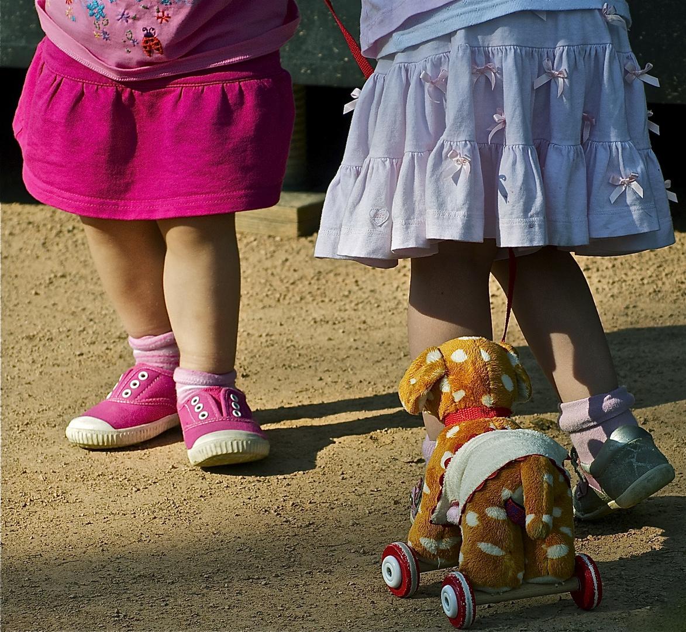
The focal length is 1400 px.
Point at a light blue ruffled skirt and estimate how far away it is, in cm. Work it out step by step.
Location: (496, 164)
Edge pixels: (331, 183), (647, 120)
Span in pixels = √((647 - 331)² + (183 - 120)²) = 322 px
Actual span ≈ 30.9 cm
Depth = focal length × actual span / span in pixels = 1400 × 30.9 / 322 = 134.3 cm
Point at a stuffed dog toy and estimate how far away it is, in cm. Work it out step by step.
Location: (487, 471)
Edge pixels: (454, 340), (518, 584)
Span in pixels = √((518 - 454)² + (584 - 340)²) = 252 px
Actual span ≈ 22.4 cm
Depth = focal length × actual span / span in pixels = 1400 × 22.4 / 252 = 124.4 cm
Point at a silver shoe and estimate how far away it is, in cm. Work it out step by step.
Location: (620, 473)
Edge pixels: (575, 508), (655, 447)
Span in pixels = √((655 - 575)² + (508 - 447)²) = 101 px
Actual span ≈ 9.9 cm
Depth = focal length × actual span / span in pixels = 1400 × 9.9 / 101 = 137.2 cm
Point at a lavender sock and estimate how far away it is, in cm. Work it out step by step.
Location: (595, 420)
Edge pixels: (570, 438), (633, 395)
Span in pixels = √((633 - 570)² + (438 - 395)²) = 76 px
Actual span ≈ 7.7 cm
Depth = focal length × actual span / span in pixels = 1400 × 7.7 / 76 = 141.8 cm
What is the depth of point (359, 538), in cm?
144.5
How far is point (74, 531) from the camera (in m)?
1.480
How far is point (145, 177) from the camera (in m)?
1.618
